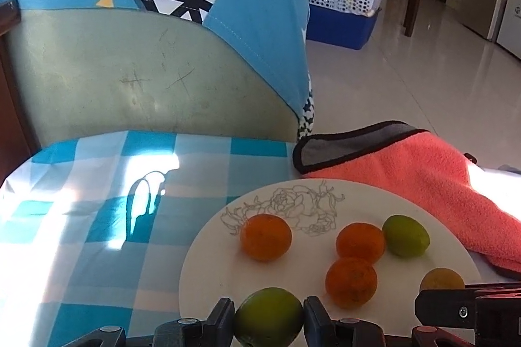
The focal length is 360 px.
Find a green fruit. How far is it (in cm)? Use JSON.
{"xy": [269, 320], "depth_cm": 13.1}
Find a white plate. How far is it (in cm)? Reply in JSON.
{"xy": [317, 208], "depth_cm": 27.8}
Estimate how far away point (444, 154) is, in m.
0.302
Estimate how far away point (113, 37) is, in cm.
28.1
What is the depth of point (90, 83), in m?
0.314
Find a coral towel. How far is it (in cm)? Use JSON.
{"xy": [395, 157], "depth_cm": 31.1}
